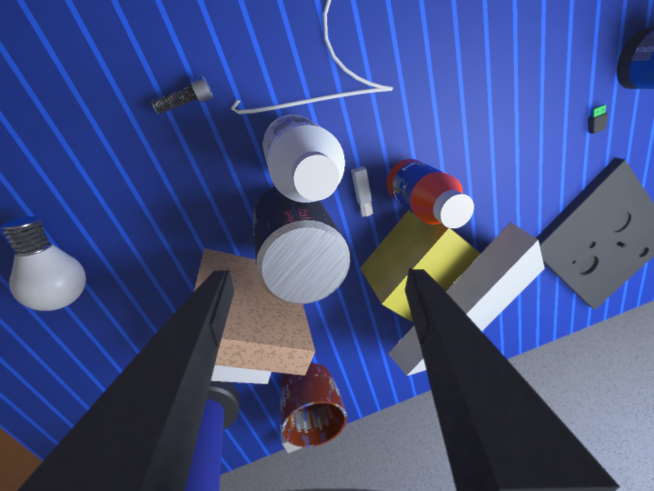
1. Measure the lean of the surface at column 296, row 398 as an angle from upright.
Approx. 1 degree.
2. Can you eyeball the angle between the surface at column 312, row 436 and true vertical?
Approx. 1 degree.
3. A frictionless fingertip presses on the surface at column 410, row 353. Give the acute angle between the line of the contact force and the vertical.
Approx. 59 degrees.
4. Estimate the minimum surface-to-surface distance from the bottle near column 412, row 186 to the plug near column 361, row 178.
Approx. 0.02 m.
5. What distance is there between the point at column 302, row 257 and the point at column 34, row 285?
Approx. 0.23 m.
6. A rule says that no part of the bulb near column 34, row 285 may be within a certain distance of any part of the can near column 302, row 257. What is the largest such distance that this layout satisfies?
Approx. 0.16 m.
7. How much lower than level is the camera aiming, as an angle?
Approx. 62 degrees.
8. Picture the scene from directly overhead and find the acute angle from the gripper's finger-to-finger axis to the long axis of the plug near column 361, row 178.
Approx. 77 degrees.
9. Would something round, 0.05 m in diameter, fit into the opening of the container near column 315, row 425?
Yes.
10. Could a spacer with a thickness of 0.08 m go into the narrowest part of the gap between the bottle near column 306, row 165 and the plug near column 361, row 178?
No.
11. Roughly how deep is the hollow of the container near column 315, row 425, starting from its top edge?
Approx. 0.06 m.
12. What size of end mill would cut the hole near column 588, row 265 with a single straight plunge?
Approx. 0.03 m.
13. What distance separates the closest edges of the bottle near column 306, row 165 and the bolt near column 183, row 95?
Approx. 0.05 m.
